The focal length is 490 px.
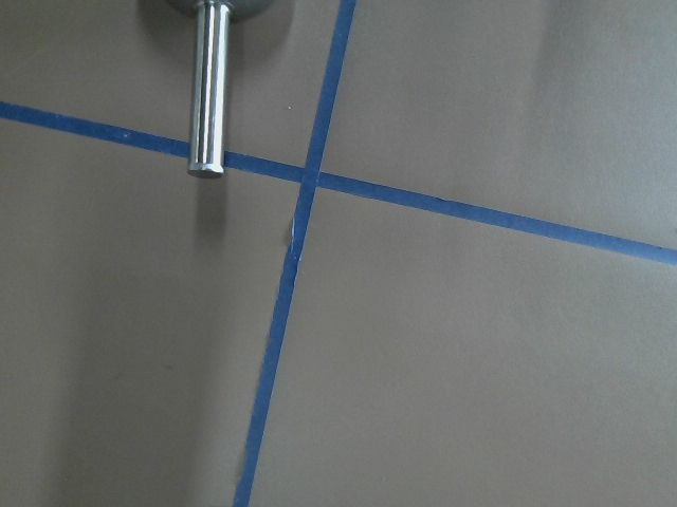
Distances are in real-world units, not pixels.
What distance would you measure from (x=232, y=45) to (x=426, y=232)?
0.173 m

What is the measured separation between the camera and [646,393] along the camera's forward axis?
0.338 metres

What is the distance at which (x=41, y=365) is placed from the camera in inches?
11.98

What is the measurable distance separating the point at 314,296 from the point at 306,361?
0.043 metres

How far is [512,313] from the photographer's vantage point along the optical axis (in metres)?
0.329

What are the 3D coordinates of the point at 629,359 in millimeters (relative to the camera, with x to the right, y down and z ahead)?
(200, 74, 337)

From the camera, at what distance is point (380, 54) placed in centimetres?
31.9

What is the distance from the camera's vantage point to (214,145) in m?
0.258

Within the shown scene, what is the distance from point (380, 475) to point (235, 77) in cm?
27.6

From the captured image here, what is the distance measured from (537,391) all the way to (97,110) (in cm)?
34.0

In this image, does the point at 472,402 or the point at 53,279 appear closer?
the point at 53,279

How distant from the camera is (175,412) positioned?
312mm

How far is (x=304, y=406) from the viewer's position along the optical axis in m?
0.318

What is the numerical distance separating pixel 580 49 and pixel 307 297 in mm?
249

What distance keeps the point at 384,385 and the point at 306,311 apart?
7.1 cm

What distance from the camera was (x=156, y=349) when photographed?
1.017 ft

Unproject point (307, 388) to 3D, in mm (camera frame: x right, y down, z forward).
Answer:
(-21, 89, 318)

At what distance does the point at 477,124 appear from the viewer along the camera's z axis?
325mm

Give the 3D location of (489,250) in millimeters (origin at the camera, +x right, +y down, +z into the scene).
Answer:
(100, -1, 327)
